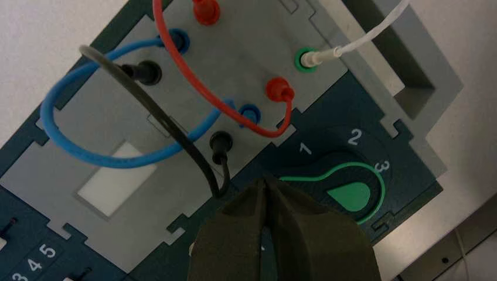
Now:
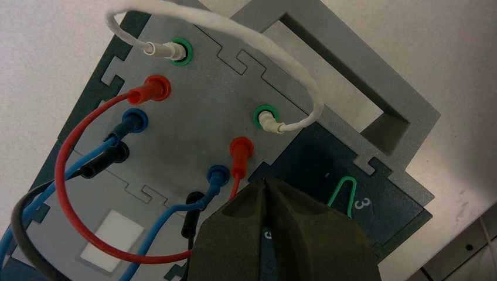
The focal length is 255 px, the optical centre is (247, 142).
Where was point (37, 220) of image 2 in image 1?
[38, 143]
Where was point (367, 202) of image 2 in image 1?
[387, 166]
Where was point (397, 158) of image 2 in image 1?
[419, 124]
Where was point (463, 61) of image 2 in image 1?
[466, 65]
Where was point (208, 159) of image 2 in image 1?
[242, 96]
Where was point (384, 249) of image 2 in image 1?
[395, 219]
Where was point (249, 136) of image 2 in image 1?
[287, 77]
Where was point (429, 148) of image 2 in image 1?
hidden
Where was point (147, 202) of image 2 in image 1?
[168, 137]
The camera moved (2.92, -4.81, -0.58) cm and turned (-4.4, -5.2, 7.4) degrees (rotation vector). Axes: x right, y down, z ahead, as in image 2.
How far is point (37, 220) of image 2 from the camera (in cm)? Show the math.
Match in image 1: (38, 143)
Lens distortion: small
Corrected for the turn = (38, 143) rotated by (4.4, 5.2, -7.4) degrees = (75, 148)
Disparity in y = 148 − 220 = -72 px
Pixels from centre = 148 − 142 = 6 px
Depth = (focal length × move down − pixels from centre × move ahead) / disparity = (255 × (-4.81) − 6 × (-0.58)) / (-72) = (-1226.55 − (-3.48)) / (-72) = -1223.07 / (-72) = 17.0 cm
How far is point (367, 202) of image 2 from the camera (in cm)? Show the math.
Match in image 1: (387, 166)
Lens distortion: small
Corrected for the turn = (387, 166) rotated by (4.4, 5.2, -7.4) degrees = (419, 126)
Disparity in y = 126 − 202 = -76 px
Pixels from centre = 126 − 142 = -16 px
Depth = (focal length × move down − pixels from centre × move ahead) / disparity = (255 × (-4.81) − (-16) × (-0.58)) / (-76) = (-1226.55 − 9.28) / (-76) = -1235.83 / (-76) = 16.3 cm
